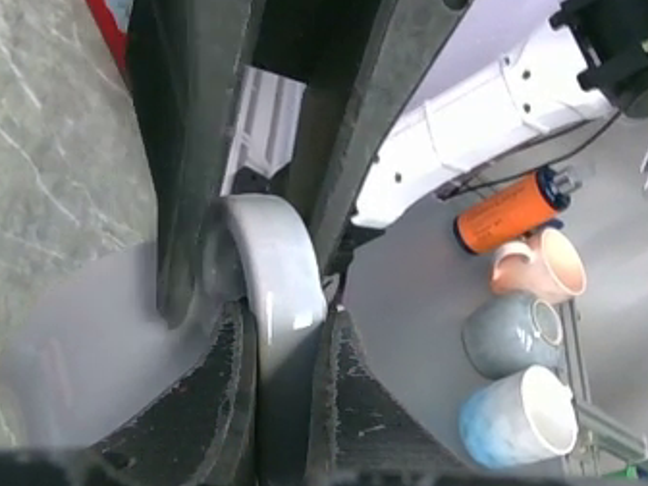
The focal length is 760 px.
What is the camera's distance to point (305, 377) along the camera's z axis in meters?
0.105

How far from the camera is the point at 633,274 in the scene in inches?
48.86

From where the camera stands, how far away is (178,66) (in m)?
0.138

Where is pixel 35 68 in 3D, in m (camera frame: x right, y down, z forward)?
(-0.236, -0.143, 0.617)

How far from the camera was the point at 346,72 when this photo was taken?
0.158 meters

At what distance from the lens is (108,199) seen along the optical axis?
1.998ft

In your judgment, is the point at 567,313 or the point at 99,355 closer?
the point at 99,355

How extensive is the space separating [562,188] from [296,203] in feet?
2.441

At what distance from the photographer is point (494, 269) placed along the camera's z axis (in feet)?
2.984

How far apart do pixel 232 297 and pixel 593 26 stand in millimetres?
391

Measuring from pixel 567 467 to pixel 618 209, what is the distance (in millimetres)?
446

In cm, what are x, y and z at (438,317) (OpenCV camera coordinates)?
(12.7, 8.2, 83.5)

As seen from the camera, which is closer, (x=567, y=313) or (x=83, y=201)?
(x=83, y=201)

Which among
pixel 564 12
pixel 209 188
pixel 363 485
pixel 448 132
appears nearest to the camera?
pixel 363 485

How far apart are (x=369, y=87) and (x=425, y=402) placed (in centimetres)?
64.6

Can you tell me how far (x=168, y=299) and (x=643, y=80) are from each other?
0.383 m

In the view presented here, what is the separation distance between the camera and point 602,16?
45.9 cm

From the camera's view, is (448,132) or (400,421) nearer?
(400,421)

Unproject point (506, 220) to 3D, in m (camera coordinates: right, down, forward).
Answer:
(0.212, -0.026, 0.875)

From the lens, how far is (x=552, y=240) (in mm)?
886

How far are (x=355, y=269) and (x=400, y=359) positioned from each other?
3.99 inches

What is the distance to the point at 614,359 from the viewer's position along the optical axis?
1.423 meters

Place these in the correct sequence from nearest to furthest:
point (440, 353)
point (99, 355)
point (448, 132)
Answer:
point (99, 355), point (448, 132), point (440, 353)
